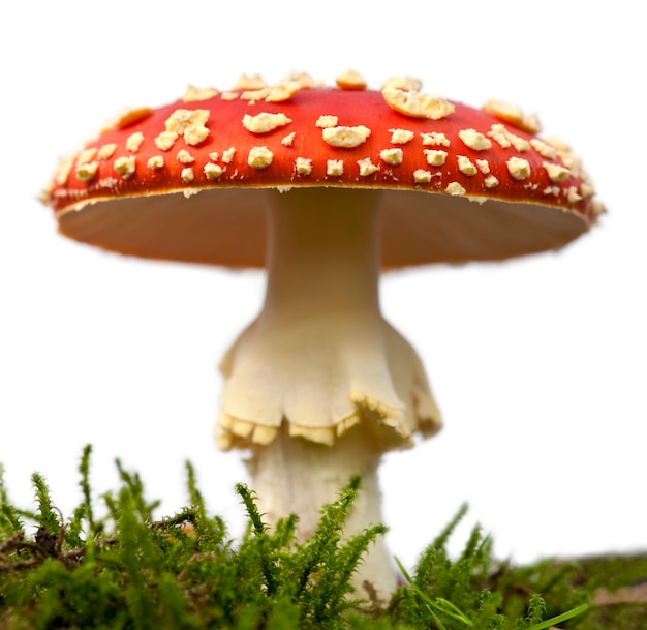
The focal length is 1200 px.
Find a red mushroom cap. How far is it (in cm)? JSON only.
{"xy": [324, 152], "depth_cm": 23.9}
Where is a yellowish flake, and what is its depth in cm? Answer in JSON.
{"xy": [417, 103], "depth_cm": 25.0}
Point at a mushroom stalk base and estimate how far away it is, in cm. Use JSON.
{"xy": [324, 368], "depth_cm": 28.0}
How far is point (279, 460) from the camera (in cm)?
28.5
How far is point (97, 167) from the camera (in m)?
0.26
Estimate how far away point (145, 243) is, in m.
0.34
